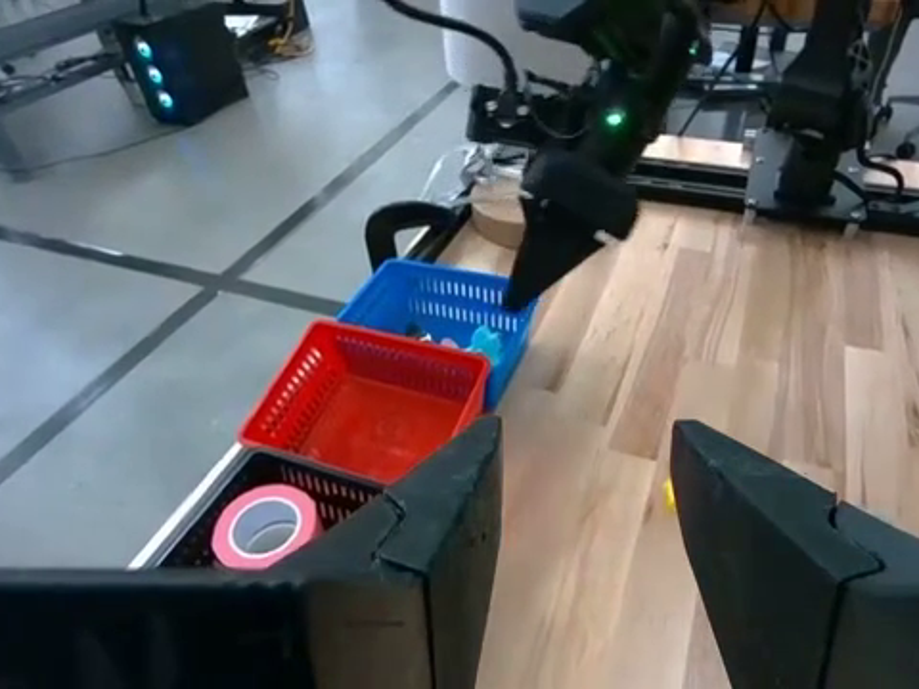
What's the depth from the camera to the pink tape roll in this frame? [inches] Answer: Maybe 15.1 inches.
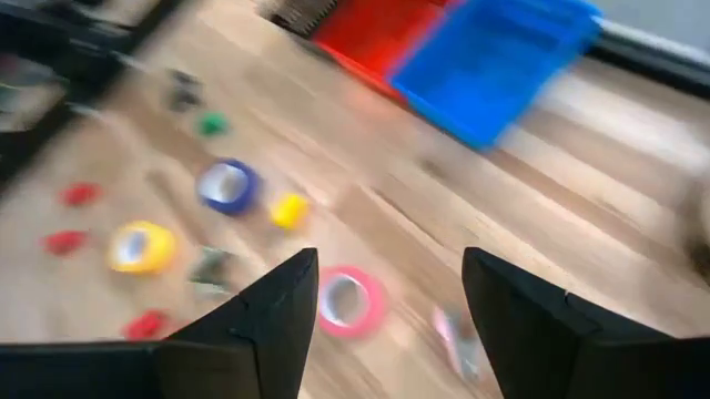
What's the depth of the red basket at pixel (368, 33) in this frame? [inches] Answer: Maybe 17.0 inches.
